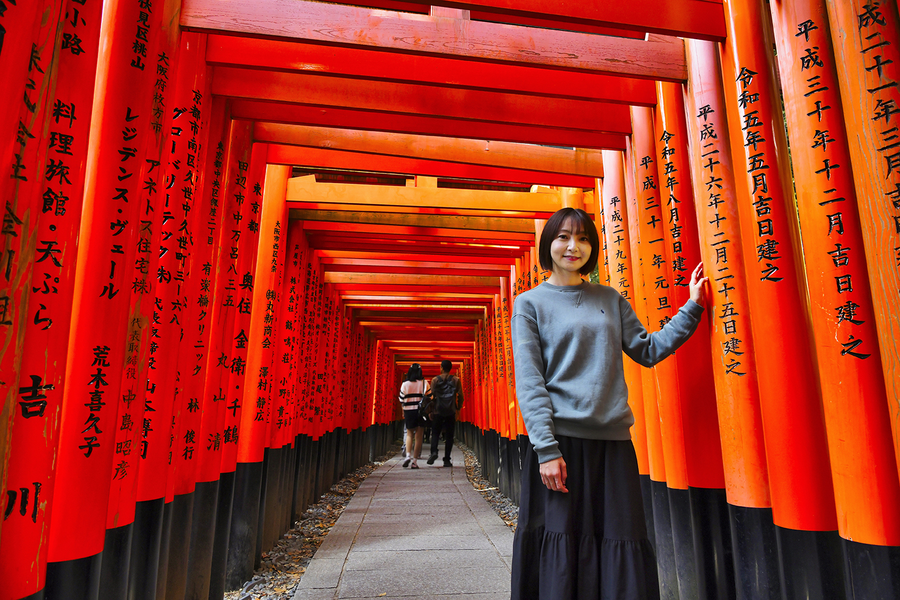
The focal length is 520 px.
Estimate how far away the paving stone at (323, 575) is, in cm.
353.9
